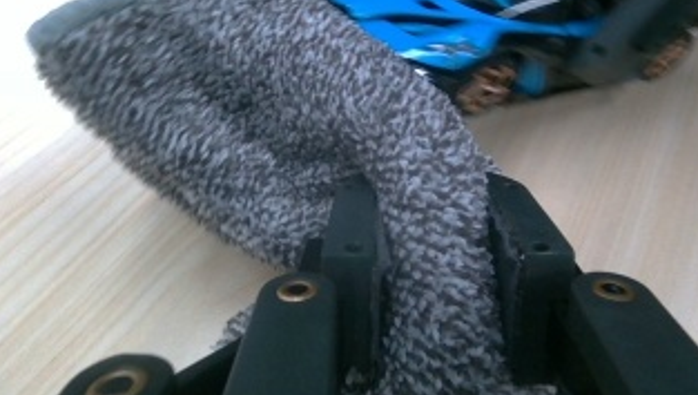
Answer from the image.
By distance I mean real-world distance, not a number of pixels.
direct distance the spot at (683, 152)–the spot at (311, 197)	16.0 centimeters
the spot at (255, 213) z distance from camera	10.5 centimeters
the spot at (97, 65) distance from the spot at (344, 355)	7.4 centimeters
